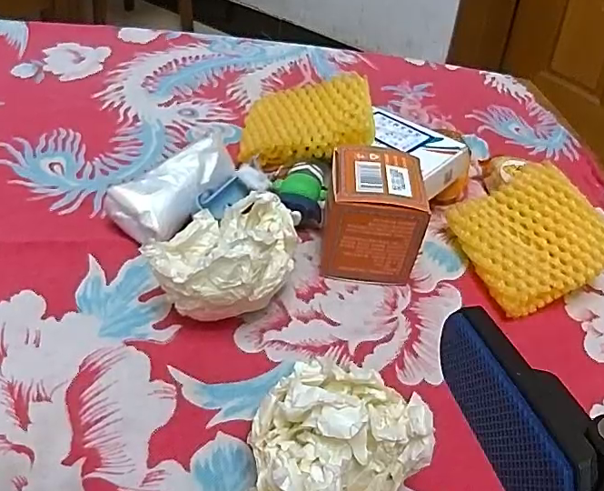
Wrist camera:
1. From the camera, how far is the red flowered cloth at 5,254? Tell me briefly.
The red flowered cloth at 5,254 has a depth from the camera of 9.8 in.
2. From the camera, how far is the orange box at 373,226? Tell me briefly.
The orange box at 373,226 has a depth from the camera of 10.0 in.
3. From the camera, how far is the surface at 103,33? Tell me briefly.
The surface at 103,33 has a depth from the camera of 18.2 in.
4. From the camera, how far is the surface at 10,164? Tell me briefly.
The surface at 10,164 has a depth from the camera of 11.8 in.
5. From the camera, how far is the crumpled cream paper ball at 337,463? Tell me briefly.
The crumpled cream paper ball at 337,463 has a depth from the camera of 6.3 in.
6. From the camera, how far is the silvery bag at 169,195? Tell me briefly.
The silvery bag at 169,195 has a depth from the camera of 10.5 in.
